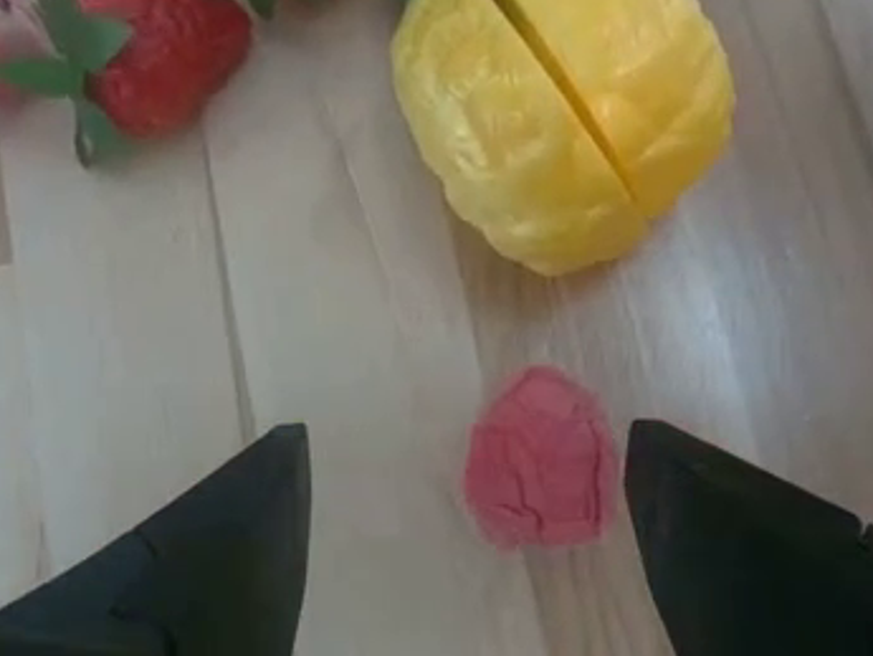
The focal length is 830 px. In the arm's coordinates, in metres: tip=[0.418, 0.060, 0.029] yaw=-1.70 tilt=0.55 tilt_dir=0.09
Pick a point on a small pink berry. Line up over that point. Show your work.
Small pink berry: at (540, 459)
Where the gripper would land: (478, 452)
Offset right in the image ≈ 0.010 m
Offset up in the image ≈ -0.001 m
Image right, in the arm's axes = (cos(yaw), sin(yaw)) = (cos(-1.70), sin(-1.70)) = (-0.129, -0.992)
Image up, in the arm's axes = (-sin(yaw), cos(yaw)) = (0.992, -0.129)
Move = offset right × image right + offset up × image up = 0.010 × (-0.129, -0.992) + (-0.001) × (0.992, -0.129) = (-0.002, -0.010) m
Goal = tip + move = (0.418, 0.060) + (-0.002, -0.010) = (0.416, 0.050) m
Length of the move = √((-0.002)² + (-0.010)²) = 0.010 m
Already lined up (within 0.02 m)? 0.010 < 0.02, so yes
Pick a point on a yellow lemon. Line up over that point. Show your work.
Yellow lemon: at (568, 82)
Where the gripper would land: (478, 452)
Offset right in the image ≈ 0.015 m
Offset up in the image ≈ 0.050 m
Image right, in the arm's axes = (cos(yaw), sin(yaw)) = (cos(-1.70), sin(-1.70)) = (-0.129, -0.992)
Image up, in the arm's axes = (-sin(yaw), cos(yaw)) = (0.992, -0.129)
Move = offset right × image right + offset up × image up = 0.015 × (-0.129, -0.992) + 0.050 × (0.992, -0.129) = (0.048, -0.021) m
Goal = tip + move = (0.418, 0.060) + (0.048, -0.021) = (0.466, 0.039) m
Length of the move = √(0.048² + (-0.021)²) = 0.052 m
Already lined up (within 0.02 m)? 0.052 ≥ 0.02, so no
